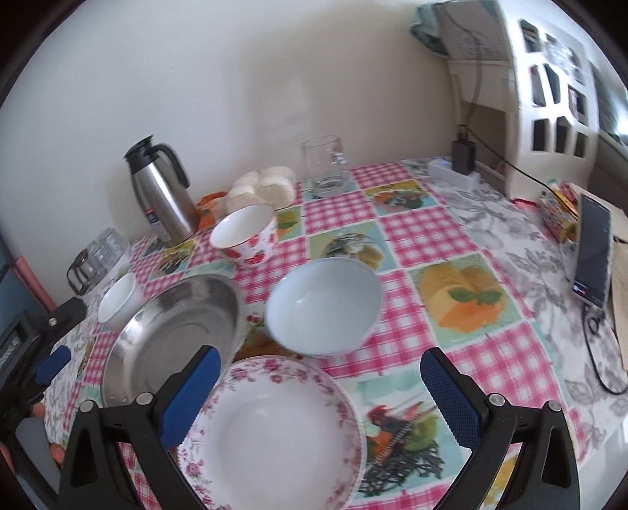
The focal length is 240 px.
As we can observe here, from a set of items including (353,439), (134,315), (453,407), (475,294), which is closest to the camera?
(453,407)

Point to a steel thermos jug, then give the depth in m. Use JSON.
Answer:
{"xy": [165, 192], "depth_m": 0.452}

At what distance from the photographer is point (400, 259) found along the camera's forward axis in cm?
31.2

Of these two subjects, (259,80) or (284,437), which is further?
(259,80)

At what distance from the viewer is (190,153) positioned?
0.530m

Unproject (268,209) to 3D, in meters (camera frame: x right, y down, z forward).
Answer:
(-0.081, -0.110, 0.378)

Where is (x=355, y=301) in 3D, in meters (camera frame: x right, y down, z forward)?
(0.038, 0.025, 0.244)

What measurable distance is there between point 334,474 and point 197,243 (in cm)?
50.9

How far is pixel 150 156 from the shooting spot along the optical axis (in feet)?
1.314

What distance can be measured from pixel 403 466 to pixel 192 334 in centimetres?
27.7

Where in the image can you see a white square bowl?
(118, 302)

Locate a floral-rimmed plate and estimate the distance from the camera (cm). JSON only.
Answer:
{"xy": [275, 432], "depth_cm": 19.1}

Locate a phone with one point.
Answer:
[593, 251]

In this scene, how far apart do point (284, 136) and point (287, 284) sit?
0.464m

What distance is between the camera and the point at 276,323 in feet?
0.762

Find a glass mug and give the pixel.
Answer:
(326, 167)

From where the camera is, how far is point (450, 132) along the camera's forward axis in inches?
20.58

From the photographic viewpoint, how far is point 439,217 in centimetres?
35.6

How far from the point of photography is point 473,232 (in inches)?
12.38

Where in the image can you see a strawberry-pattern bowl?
[247, 235]

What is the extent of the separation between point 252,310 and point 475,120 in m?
0.736

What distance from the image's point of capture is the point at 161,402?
6.0 centimetres

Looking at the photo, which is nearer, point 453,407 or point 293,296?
point 453,407
